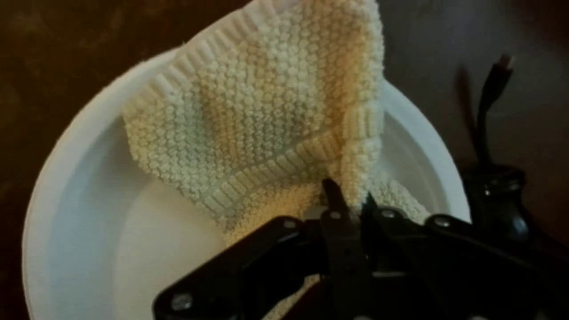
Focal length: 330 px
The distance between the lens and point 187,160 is 16 cm.
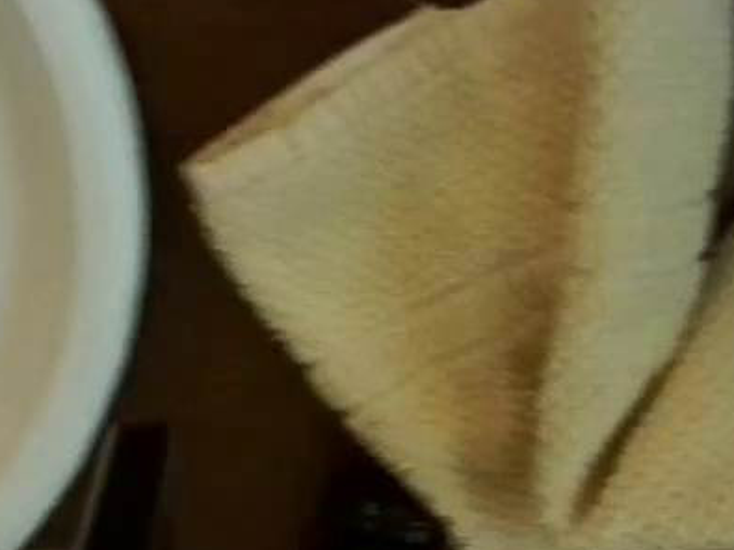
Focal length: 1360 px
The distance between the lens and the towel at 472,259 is 35 cm.
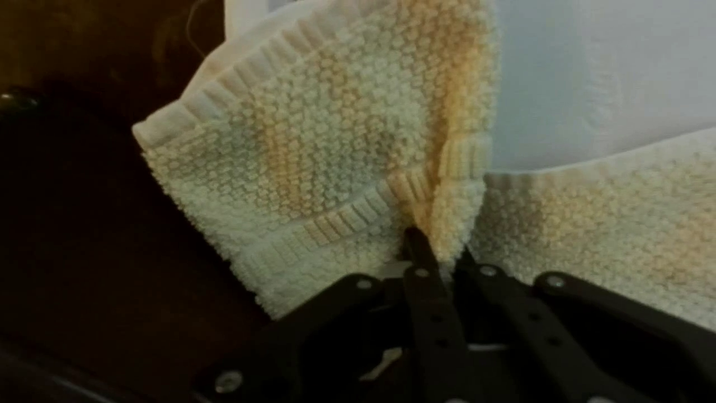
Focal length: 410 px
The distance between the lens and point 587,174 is 16 cm.
